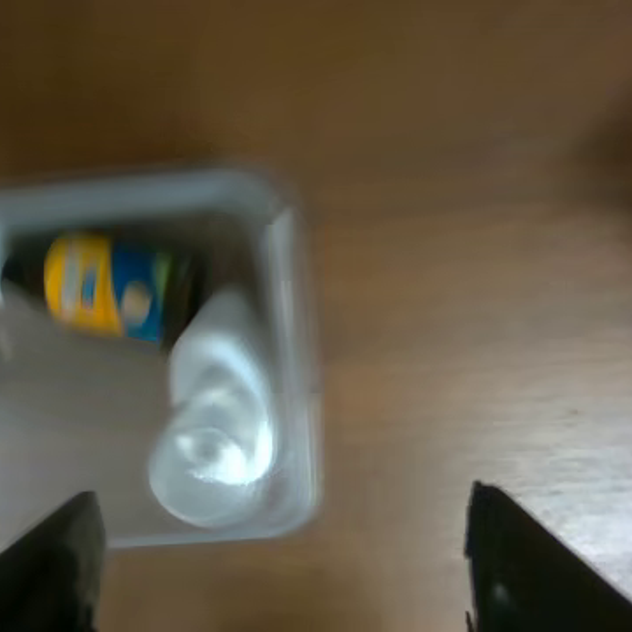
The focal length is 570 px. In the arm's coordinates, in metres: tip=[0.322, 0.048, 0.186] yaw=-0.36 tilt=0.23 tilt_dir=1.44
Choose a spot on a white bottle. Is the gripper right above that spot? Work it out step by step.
White bottle: at (216, 448)
Going straight down, the gripper lands at: (287, 303)
Error right in the picture ≈ -0.017 m
Error up in the picture ≈ -0.018 m
Picture right, in the arm's axes = (cos(yaw), sin(yaw)) = (cos(-0.36), sin(-0.36)) = (0.936, -0.352)
Picture up, in the arm's axes = (-sin(yaw), cos(yaw)) = (0.352, 0.936)
Move = error right × picture right + error up × picture up = -0.017 × (0.936, -0.352) + (-0.018) × (0.352, 0.936) = (-0.022, -0.011) m
Goal = tip + move = (0.322, 0.048) + (-0.022, -0.011) = (0.300, 0.037) m
Distance to move = √((-0.022)² + (-0.011)²) = 0.025 m
Lined up (within 0.02 m)? 0.025 ≥ 0.02, so no
